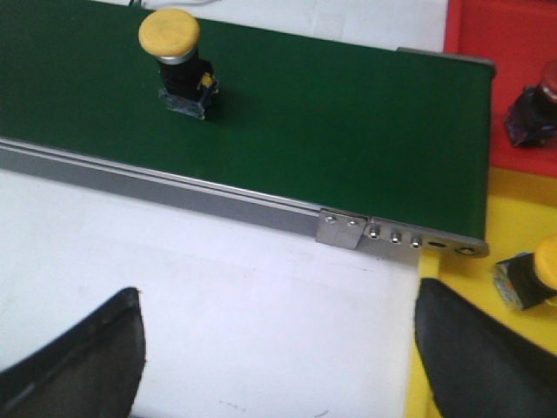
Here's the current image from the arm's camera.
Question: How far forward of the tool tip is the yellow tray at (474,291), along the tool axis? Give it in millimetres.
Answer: About 192mm.

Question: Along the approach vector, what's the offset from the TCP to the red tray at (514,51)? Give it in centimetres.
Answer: About 35.5cm.

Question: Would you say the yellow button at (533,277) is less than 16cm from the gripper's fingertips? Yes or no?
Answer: No.

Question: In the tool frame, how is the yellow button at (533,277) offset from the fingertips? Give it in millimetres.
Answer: Right by 167mm, down by 79mm, forward by 154mm.

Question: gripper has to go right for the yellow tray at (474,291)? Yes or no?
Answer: Yes.

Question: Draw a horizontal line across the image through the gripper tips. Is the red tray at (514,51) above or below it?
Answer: Above.

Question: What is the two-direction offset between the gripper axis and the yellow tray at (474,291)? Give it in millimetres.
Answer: Right by 150mm, down by 114mm.

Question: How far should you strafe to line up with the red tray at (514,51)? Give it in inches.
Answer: Right by 9.1in.

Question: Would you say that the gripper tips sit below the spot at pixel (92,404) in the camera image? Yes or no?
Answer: No.

